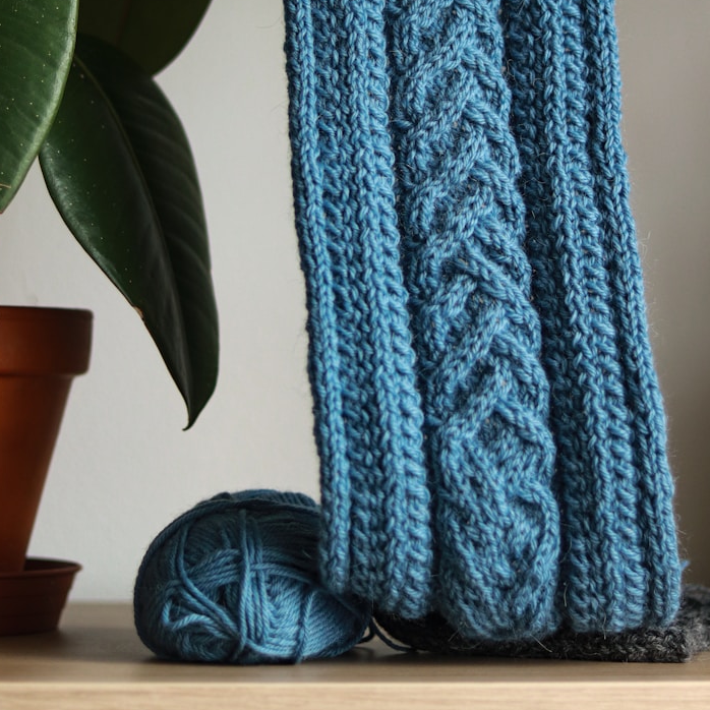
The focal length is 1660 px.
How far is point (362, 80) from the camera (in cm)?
78.6
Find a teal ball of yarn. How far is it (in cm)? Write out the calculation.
Pixel: (244, 586)
Opposite edges: (136, 579), (368, 607)
Apparent size = √((368 - 136)² + (607 - 579)²) = 234 px
True size ≈ 10.9 cm
Depth = focal length × true size / apparent size = 1660 × 10.9 / 234 = 77.3 cm
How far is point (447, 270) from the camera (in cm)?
78.3
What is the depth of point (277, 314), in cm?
120.5
